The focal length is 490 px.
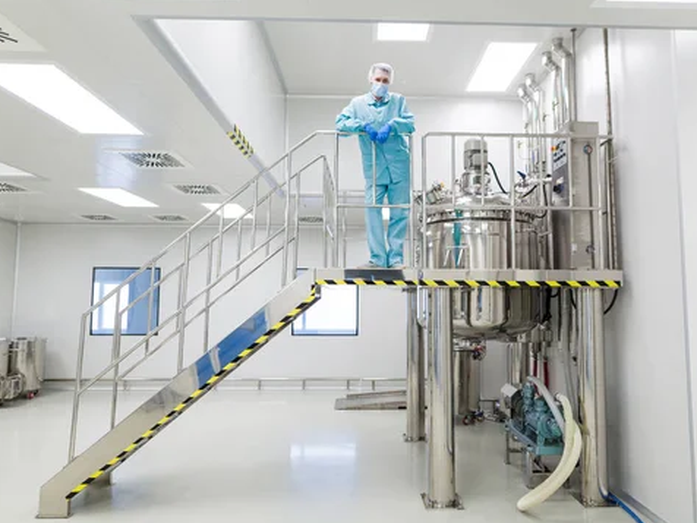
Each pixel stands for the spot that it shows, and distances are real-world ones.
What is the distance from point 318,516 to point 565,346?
260 centimetres

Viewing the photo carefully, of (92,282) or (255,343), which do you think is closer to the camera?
(255,343)

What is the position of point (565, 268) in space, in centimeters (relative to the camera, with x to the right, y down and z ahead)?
(189, 6, 417)

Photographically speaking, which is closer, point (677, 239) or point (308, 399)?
point (677, 239)

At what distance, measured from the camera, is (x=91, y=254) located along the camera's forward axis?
10.0m

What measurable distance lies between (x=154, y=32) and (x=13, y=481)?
4.21 meters

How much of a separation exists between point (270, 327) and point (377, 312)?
5365 mm

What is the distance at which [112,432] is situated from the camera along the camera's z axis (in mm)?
4005

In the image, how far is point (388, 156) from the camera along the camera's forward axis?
441 cm

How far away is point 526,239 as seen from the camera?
4276mm

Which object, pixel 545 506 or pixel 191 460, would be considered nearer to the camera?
pixel 545 506

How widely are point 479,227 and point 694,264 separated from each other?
1700 millimetres

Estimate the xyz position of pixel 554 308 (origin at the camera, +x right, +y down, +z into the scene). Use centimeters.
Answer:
(205, 47, 478)

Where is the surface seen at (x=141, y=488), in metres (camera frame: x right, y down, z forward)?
(-1.79, 1.97, 4.43)

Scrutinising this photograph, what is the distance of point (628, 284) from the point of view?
3995mm

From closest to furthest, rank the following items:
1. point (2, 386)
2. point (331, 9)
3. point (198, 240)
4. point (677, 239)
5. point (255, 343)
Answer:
point (331, 9) < point (677, 239) < point (255, 343) < point (2, 386) < point (198, 240)

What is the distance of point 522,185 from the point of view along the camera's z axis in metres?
5.40

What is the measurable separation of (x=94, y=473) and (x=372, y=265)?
9.01ft

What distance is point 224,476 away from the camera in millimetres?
4699

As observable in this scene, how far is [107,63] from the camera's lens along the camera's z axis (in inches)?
132

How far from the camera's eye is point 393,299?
30.3 feet

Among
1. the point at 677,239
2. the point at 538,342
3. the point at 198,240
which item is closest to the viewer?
the point at 677,239

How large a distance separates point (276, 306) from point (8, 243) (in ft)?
27.2
